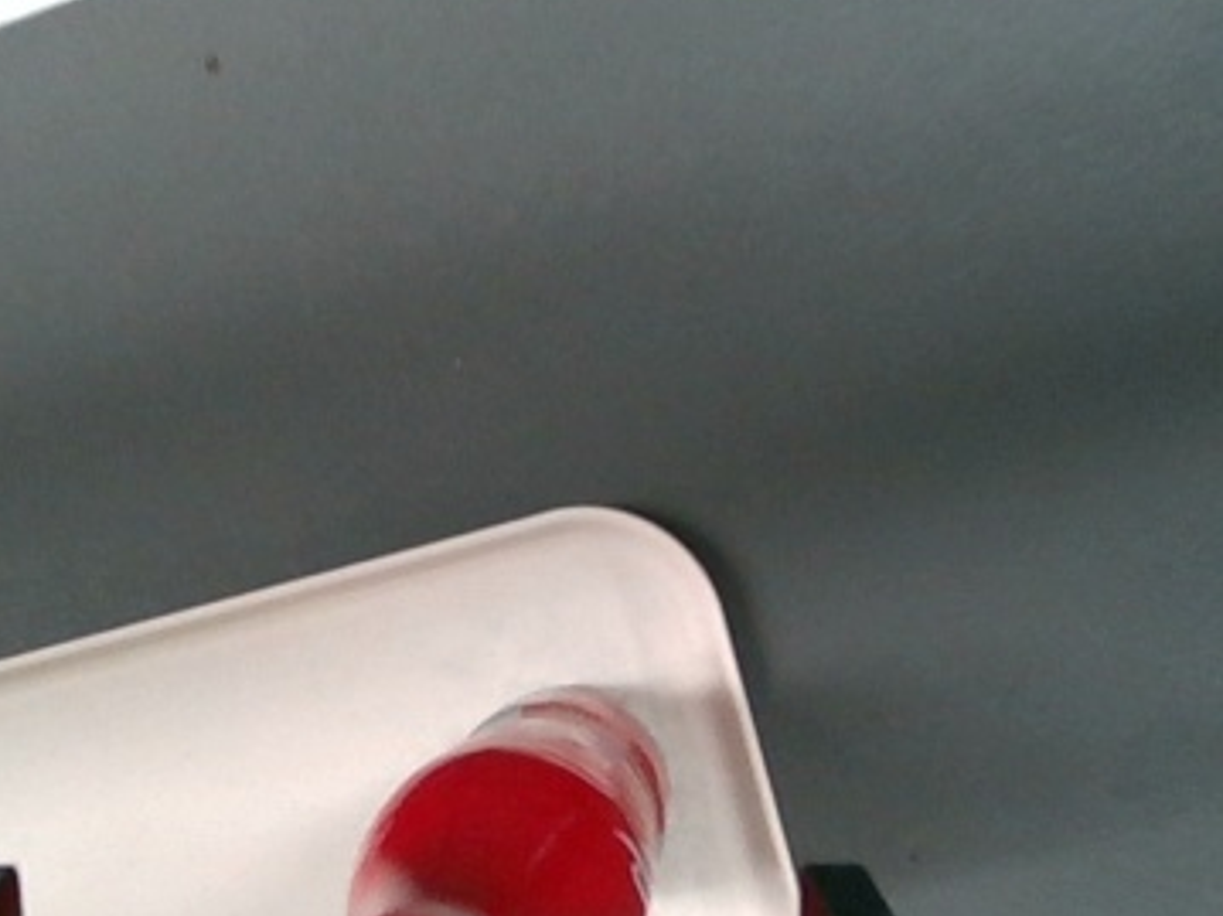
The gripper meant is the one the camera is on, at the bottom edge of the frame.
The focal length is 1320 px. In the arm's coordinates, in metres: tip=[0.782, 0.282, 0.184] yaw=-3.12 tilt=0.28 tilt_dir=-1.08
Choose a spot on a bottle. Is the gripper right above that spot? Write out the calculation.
Bottle: pixel (505, 866)
Where the gripper would land: (465, 817)
Error right in the image ≈ 0.007 m
Error up in the image ≈ -0.006 m
Image right, in the arm's axes = (cos(yaw), sin(yaw)) = (cos(-3.12), sin(-3.12)) = (-1.000, -0.022)
Image up, in the arm's axes = (-sin(yaw), cos(yaw)) = (0.022, -1.000)
Move = error right · image right + error up · image up = 0.007 · (-1.000, -0.022) + (-0.006) · (0.022, -1.000) = (-0.007, 0.006) m
Goal = tip + move = (0.782, 0.282) + (-0.007, 0.006) = (0.775, 0.288) m
Length of the move = √((-0.007)² + 0.006²) = 0.009 m
Lined up (within 0.02 m)? 0.009 < 0.02, so yes
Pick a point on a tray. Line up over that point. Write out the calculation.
Tray: pixel (178, 778)
Where the gripper would land: (465, 817)
Error right in the image ≈ -0.095 m
Error up in the image ≈ -0.010 m, after correcting for the viewing angle (in raw pixels, the point is above the landing spot)
Image right, in the arm's axes = (cos(yaw), sin(yaw)) = (cos(-3.12), sin(-3.12)) = (-1.000, -0.022)
Image up, in the arm's axes = (-sin(yaw), cos(yaw)) = (0.022, -1.000)
Move = error right · image right + error up · image up = -0.095 · (-1.000, -0.022) + (-0.010) · (0.022, -1.000) = (0.095, 0.012) m
Goal = tip + move = (0.782, 0.282) + (0.095, 0.012) = (0.877, 0.294) m
Length of the move = √(0.095² + 0.012²) = 0.096 m
Lined up before moving (within 0.02 m)? 0.096 ≥ 0.02, so no
